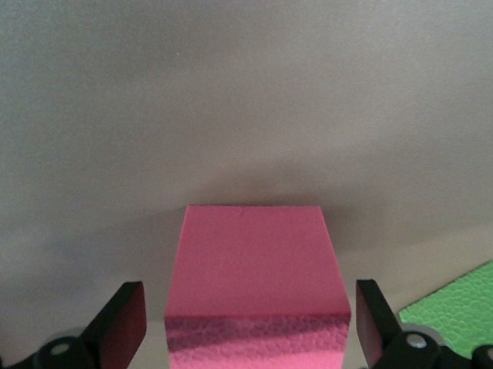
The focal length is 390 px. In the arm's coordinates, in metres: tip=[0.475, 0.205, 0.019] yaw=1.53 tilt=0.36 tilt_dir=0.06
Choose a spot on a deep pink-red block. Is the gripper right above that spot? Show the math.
Deep pink-red block: pixel (258, 313)
Spot straight below the gripper: (251, 288)
Error right in the picture ≈ 0.003 m
Error up in the picture ≈ 0.023 m (measured in the arm's xy plane; from this camera angle, the point appears below the landing spot)
Picture right, in the arm's axes = (cos(yaw), sin(yaw)) = (cos(1.53), sin(1.53)) = (0.041, 0.999)
Picture up, in the arm's axes = (-sin(yaw), cos(yaw)) = (-0.999, 0.041)
Move = error right * picture right + error up * picture up = 0.003 * (0.041, 0.999) + 0.023 * (-0.999, 0.041) = (-0.023, 0.004) m
Goal = tip + move = (0.475, 0.205) + (-0.023, 0.004) = (0.452, 0.209) m
Distance to move = sqrt((-0.023)^2 + 0.004^2) = 0.023 m
Lined up (within 0.02 m)? 0.023 >= 0.02, so no
